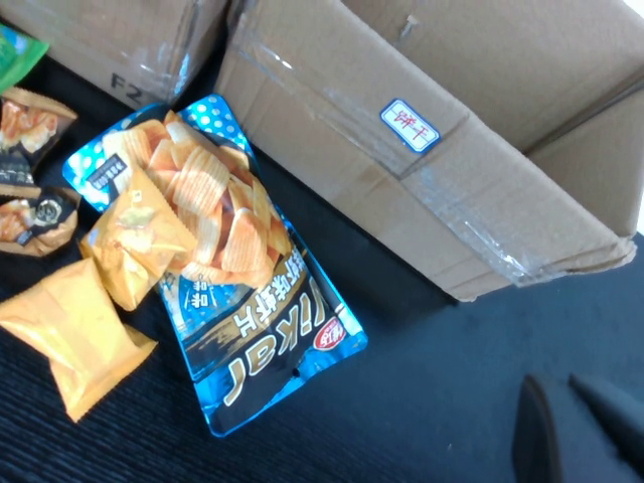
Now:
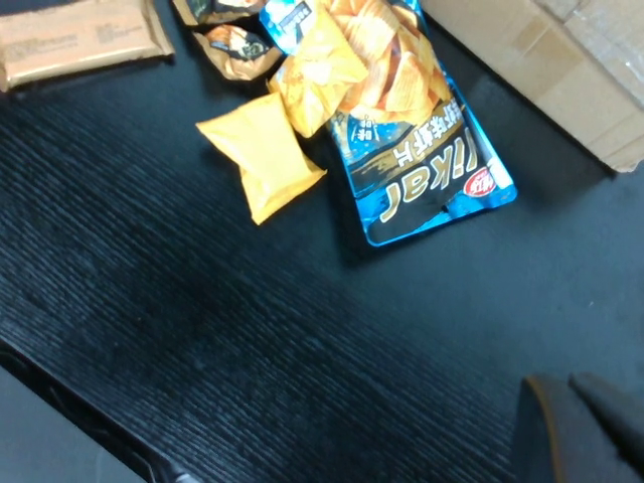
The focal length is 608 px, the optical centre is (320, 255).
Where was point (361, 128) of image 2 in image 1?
[195, 292]
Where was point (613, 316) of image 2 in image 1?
[471, 455]
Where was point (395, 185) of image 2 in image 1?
[239, 361]
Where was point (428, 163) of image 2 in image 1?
[273, 330]
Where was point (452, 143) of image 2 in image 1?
[297, 302]
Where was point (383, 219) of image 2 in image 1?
[228, 402]
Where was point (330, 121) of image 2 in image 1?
[158, 284]
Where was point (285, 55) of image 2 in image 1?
[97, 214]
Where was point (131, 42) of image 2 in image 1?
out of view
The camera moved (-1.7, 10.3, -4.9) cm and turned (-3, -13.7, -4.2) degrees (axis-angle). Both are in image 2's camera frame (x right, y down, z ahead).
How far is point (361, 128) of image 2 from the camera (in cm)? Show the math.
Same point in image 1: (195, 292)
Lens distortion: small
Without the rotation = (195, 292) rotated by (3, 13.7, 4.2) degrees = (341, 256)
Disparity in y = 256 - 128 = 128 px
Pixels from centre = 256 - 255 = 1 px
Depth = (focal length * move down - pixels from centre * move ahead) / disparity = (608 * 10.3 - 1 * (-4.9)) / 128 = (6262.4 - (-4.9)) / 128 = 6267.3 / 128 = 49.0 cm
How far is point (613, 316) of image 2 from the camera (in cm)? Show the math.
Same point in image 1: (471, 455)
Lens distortion: small
Without the rotation = (471, 455) rotated by (3, 13.7, 4.2) degrees = (618, 453)
Disparity in y = 453 - 316 = 137 px
Pixels from centre = 453 - 255 = 198 px
Depth = (focal length * move down - pixels from centre * move ahead) / disparity = (608 * 10.3 - 198 * (-4.9)) / 137 = (6262.4 - (-970.2)) / 137 = 7232.6 / 137 = 52.8 cm
